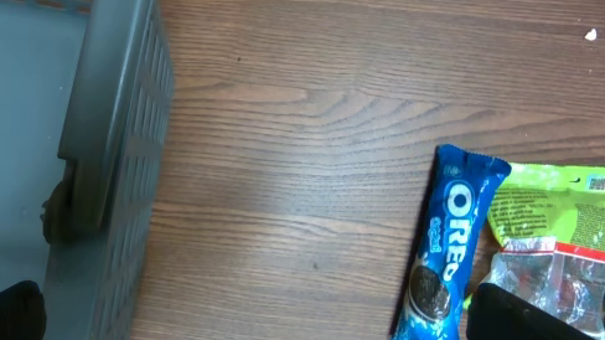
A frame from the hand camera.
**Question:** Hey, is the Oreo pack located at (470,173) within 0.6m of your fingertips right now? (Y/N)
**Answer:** Y

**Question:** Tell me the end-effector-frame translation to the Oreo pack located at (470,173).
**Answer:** right 0.200m, down 0.097m, forward 0.253m

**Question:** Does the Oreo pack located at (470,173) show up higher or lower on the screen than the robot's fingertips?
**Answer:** higher

